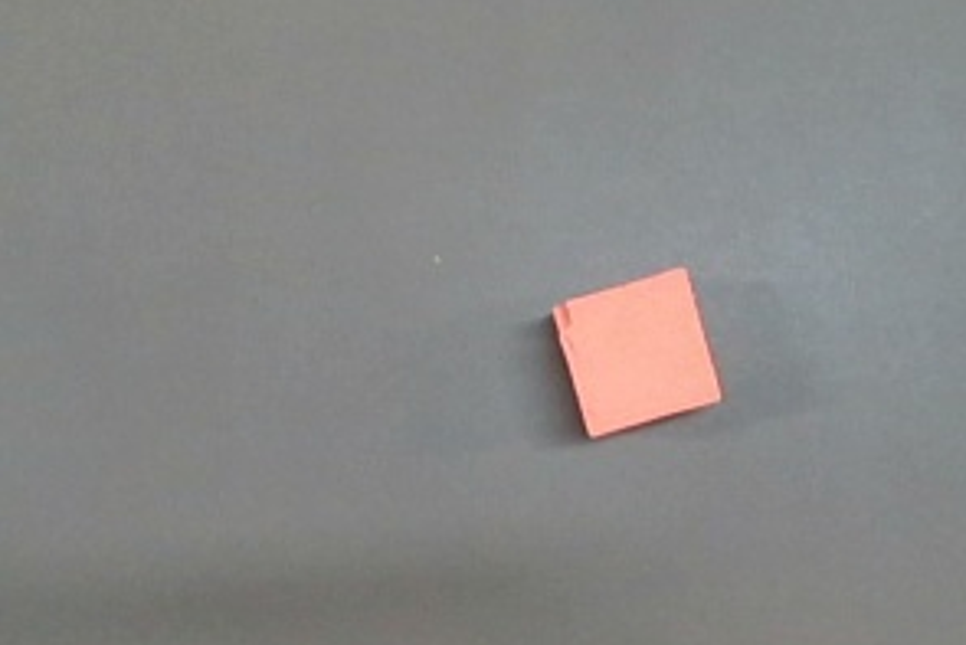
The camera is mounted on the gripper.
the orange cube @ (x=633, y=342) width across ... 5.7 centimetres
